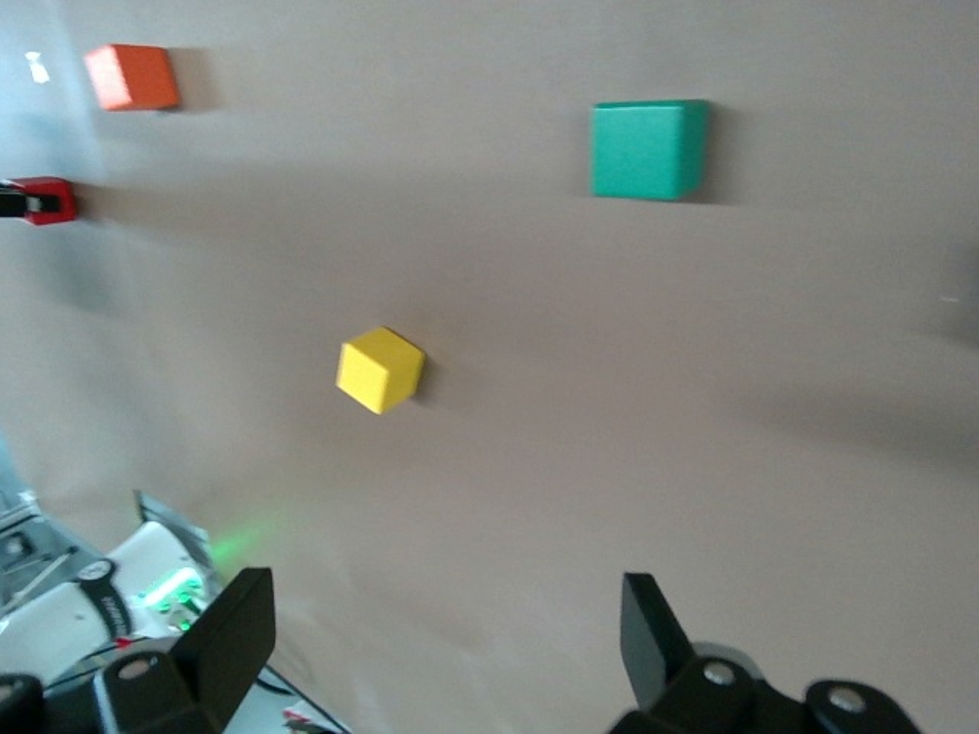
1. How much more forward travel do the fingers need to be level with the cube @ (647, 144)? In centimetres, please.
16.3 cm
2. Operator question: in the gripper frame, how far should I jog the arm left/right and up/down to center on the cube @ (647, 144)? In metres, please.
Right: 0.093 m and up: 0.159 m
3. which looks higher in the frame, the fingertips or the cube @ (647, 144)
The cube @ (647, 144)
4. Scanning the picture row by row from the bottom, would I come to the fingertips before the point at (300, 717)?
No
